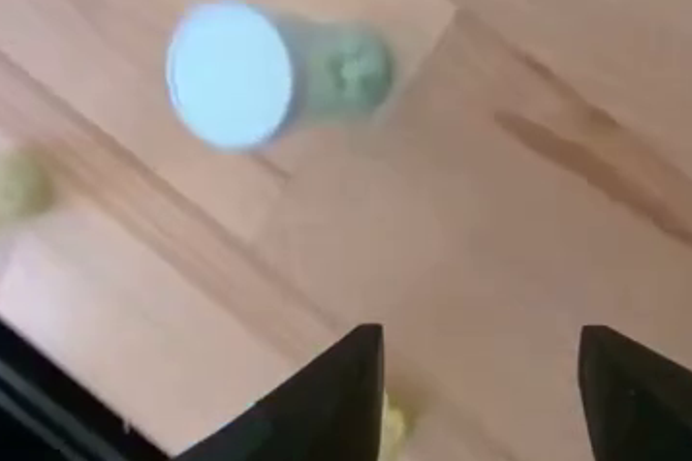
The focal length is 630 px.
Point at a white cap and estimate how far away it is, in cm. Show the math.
Location: (227, 59)
Opposite edges: (230, 0), (230, 148)
Size in the image = 148 - 0 = 148 px
True size ≈ 2.6 cm
Depth = focal length * true size / size in the image = 630 * 2.6 / 148 = 11.1 cm
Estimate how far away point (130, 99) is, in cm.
19.3
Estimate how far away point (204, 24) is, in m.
0.114
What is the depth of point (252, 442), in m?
0.065
